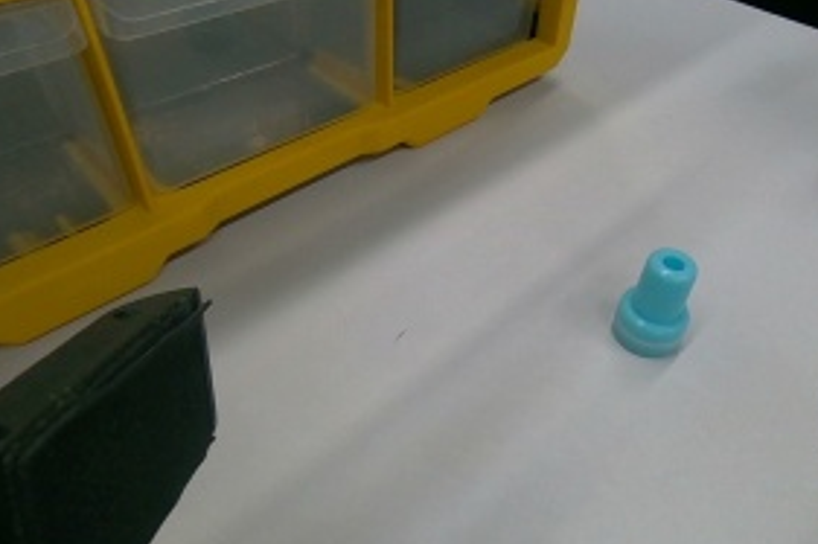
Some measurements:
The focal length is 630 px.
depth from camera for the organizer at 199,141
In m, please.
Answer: Around 0.243 m.
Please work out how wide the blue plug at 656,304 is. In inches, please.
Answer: Maybe 0.9 in.
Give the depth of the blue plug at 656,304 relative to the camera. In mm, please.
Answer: 222 mm, roughly.
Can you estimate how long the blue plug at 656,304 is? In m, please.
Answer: It comes to about 0.040 m.
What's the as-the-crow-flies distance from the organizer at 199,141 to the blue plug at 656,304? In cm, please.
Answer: I get 18.1 cm.
